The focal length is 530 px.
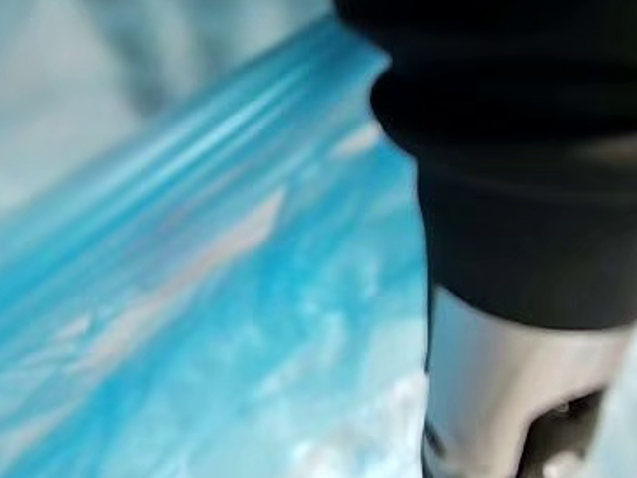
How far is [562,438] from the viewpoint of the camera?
106mm

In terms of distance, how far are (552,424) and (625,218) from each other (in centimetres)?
4.2

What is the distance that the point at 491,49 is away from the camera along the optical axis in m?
0.072

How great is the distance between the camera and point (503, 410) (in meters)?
0.106

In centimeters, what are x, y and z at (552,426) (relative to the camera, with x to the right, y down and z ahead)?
(4.4, 3.6, 10.6)

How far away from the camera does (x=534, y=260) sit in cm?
9.6

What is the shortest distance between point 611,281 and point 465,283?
0.076 feet

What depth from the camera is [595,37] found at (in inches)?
2.62

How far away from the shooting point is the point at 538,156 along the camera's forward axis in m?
0.085

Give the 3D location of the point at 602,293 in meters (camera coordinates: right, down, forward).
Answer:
(0.048, 0.009, 0.096)

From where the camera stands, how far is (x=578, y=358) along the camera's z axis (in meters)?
0.099

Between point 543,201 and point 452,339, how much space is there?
0.030 m

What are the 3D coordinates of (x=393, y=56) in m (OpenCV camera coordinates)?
(0.011, -0.026, 0.077)

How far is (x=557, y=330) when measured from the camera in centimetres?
9.9

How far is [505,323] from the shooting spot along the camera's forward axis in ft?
0.327

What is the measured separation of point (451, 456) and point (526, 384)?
0.023 meters
